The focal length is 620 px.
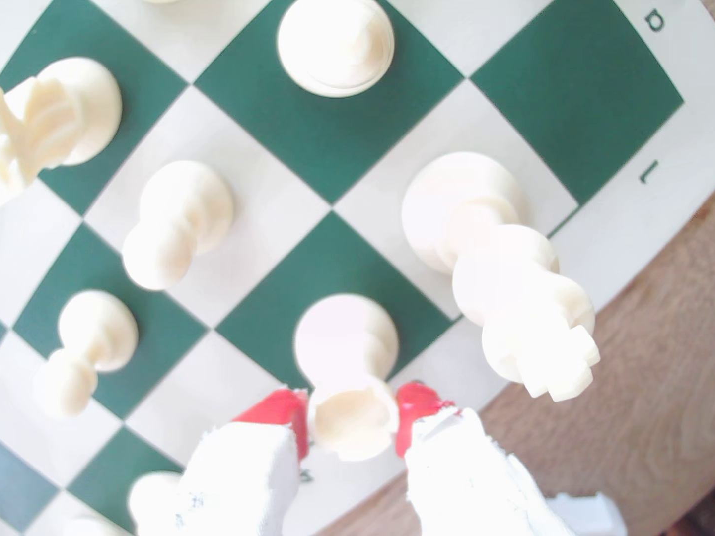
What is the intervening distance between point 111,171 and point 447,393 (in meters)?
0.088

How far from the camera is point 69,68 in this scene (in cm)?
9.8

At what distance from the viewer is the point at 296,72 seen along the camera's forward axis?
3.94 inches

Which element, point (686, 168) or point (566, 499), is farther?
point (566, 499)

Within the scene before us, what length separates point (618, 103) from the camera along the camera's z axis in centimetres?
11.3

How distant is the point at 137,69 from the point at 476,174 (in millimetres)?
68

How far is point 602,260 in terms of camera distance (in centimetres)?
12.6

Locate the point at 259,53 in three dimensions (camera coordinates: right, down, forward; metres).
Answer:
(-0.018, -0.040, 0.106)

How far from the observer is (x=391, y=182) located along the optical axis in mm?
117

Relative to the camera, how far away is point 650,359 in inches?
5.49

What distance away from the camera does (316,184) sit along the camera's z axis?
0.117m

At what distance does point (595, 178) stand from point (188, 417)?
0.106 metres

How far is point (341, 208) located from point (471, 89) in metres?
0.035

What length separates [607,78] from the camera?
111 mm

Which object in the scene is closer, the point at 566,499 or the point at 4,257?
the point at 4,257

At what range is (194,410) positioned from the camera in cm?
13.5

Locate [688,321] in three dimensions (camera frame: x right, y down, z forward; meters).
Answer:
(0.086, 0.013, 0.136)

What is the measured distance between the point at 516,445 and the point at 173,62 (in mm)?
120

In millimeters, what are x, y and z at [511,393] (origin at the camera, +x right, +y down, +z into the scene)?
(37, 30, 140)

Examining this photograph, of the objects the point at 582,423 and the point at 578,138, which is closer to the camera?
the point at 578,138

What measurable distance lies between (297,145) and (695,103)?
0.293 feet
